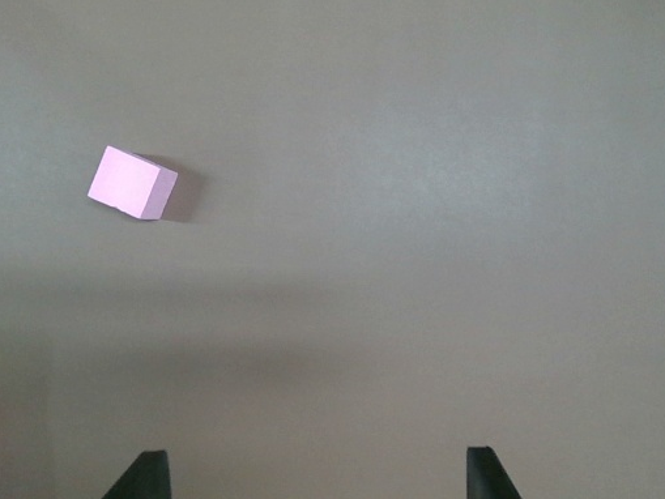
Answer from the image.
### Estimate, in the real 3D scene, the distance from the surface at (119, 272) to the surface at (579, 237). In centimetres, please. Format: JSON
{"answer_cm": 55.7}

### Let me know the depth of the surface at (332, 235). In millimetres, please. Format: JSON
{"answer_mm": 607}

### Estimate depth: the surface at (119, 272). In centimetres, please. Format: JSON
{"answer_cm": 62.2}

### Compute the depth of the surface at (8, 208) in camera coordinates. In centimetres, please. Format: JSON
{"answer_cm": 62.3}

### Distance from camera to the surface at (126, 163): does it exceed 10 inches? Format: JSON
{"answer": true}

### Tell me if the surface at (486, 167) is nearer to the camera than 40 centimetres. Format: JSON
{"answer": false}

